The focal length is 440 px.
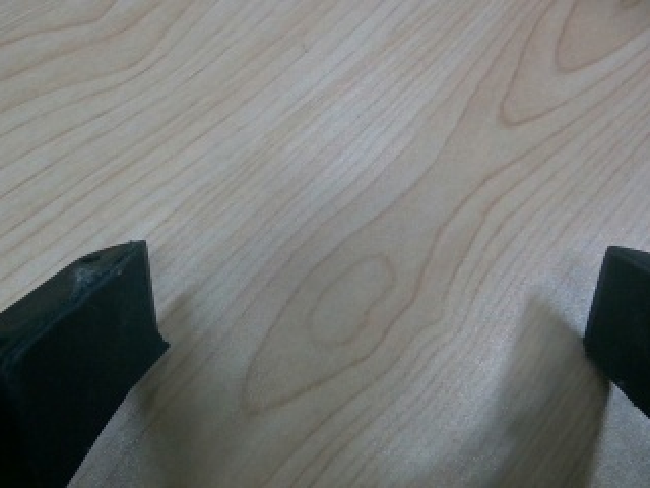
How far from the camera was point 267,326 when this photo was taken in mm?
97

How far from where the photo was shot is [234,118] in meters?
0.12

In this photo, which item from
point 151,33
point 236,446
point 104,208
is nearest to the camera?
point 236,446

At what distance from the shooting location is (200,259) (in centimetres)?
10.4

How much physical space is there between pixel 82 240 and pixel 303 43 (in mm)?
84

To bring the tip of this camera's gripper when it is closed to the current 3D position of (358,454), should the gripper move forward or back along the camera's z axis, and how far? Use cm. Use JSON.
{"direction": "back", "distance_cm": 2.7}

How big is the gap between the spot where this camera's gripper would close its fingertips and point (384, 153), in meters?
0.03

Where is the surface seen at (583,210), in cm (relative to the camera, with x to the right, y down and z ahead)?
(6.5, -0.8, 10.9)

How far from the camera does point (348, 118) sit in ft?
0.40

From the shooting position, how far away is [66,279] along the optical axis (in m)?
0.07

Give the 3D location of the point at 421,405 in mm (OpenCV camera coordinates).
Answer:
(20, 33, 90)

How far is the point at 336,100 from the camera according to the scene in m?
0.12

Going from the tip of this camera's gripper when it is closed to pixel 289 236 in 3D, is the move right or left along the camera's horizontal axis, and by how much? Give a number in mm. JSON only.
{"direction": "left", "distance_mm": 19}

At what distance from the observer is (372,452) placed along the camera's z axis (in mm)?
87

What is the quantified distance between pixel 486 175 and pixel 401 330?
0.05 meters

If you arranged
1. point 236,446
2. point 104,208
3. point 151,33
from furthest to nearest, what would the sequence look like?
1. point 151,33
2. point 104,208
3. point 236,446

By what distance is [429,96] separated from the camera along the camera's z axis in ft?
0.41

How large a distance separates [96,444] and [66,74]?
0.338ft

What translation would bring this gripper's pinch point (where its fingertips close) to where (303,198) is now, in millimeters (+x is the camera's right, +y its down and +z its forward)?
(-16, -19, -3)

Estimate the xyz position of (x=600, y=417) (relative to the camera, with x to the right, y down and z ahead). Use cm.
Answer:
(5.6, 3.6, 8.9)

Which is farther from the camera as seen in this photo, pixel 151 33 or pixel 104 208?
pixel 151 33

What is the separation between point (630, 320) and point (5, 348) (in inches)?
3.68

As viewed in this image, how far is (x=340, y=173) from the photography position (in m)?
0.11

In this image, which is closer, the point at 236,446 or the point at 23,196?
the point at 236,446

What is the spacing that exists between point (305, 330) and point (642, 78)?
0.12 m

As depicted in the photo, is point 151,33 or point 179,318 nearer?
point 179,318

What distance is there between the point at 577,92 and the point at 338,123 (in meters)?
0.07
